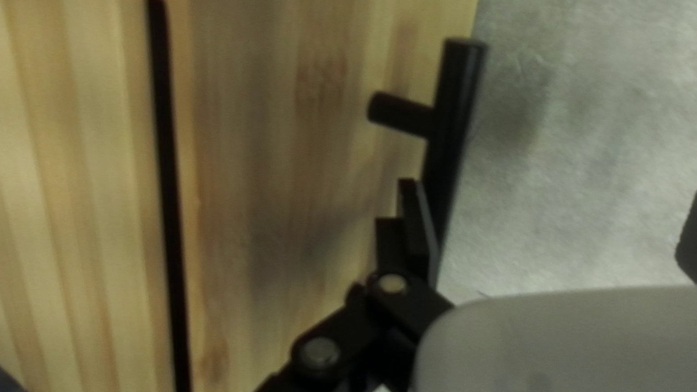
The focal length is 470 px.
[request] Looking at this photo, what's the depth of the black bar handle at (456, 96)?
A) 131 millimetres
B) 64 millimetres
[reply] A
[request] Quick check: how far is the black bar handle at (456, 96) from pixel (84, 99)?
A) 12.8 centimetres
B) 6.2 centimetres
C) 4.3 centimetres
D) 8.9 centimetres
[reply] D
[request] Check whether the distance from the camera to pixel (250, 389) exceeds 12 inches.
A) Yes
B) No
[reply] B
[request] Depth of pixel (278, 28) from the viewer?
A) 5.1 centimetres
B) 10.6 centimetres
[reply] B
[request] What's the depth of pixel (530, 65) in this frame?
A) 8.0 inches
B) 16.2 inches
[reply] A
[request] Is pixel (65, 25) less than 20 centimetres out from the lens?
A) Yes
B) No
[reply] A
